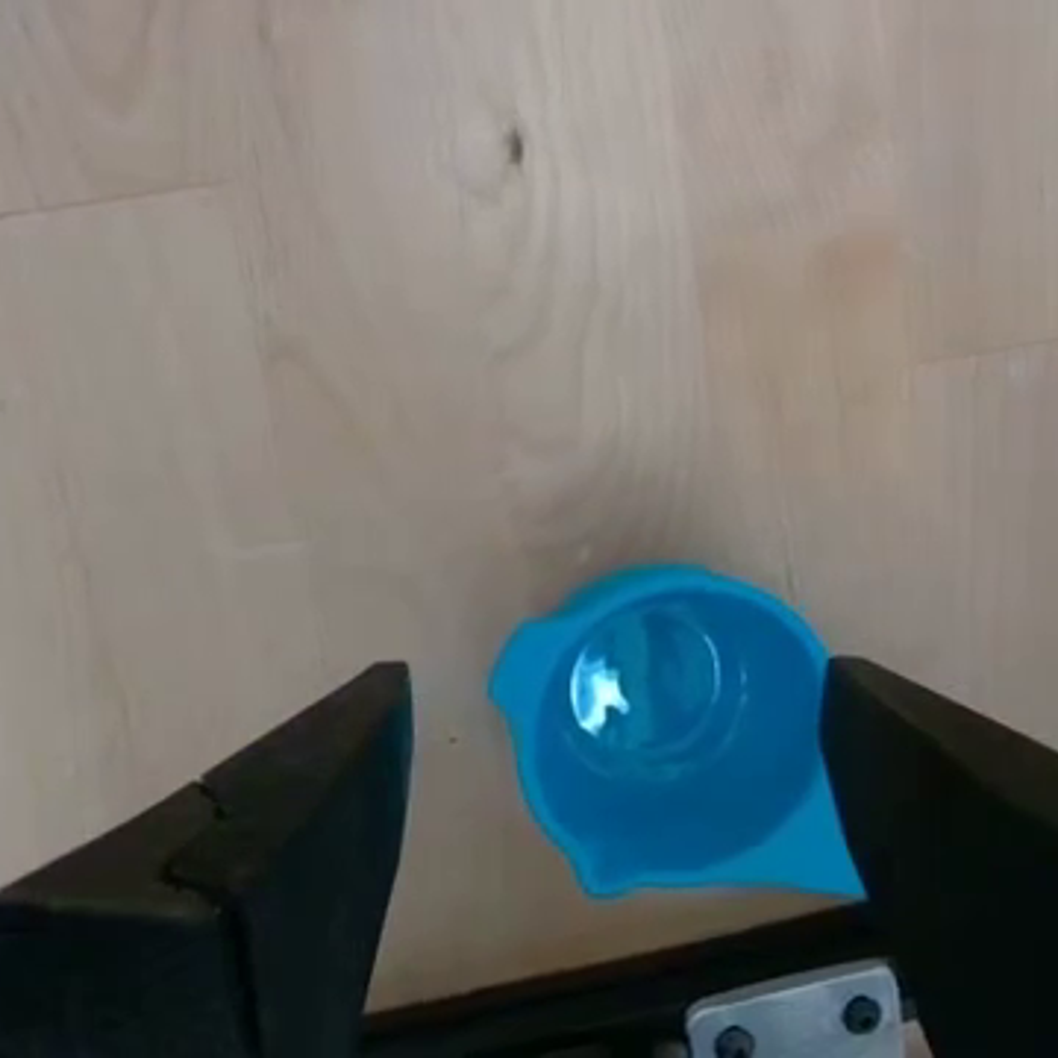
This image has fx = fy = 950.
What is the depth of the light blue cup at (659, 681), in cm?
19.7
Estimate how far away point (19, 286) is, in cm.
18.6
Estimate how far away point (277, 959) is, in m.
0.065
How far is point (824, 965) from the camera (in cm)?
22.3
